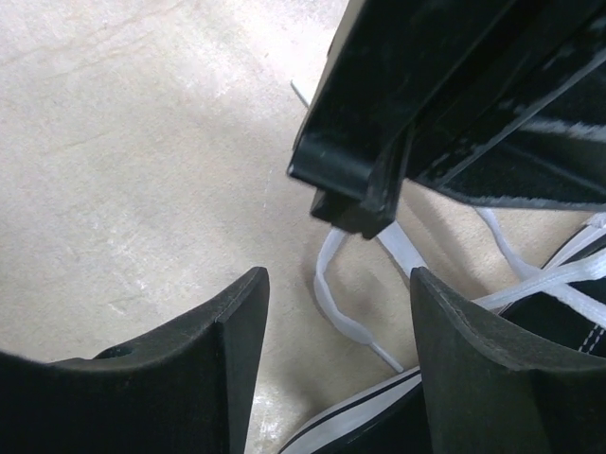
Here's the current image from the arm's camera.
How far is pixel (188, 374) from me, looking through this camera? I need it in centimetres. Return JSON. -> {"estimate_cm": 7.5}
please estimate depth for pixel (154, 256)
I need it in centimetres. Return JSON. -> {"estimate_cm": 18.0}
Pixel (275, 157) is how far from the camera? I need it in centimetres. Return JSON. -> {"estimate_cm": 18.1}
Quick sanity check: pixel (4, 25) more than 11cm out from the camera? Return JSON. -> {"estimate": true}
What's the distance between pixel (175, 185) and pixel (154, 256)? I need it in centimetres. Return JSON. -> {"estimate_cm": 3.1}
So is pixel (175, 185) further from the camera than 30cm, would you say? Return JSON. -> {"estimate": false}
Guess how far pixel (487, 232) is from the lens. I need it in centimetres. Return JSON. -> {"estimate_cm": 17.0}
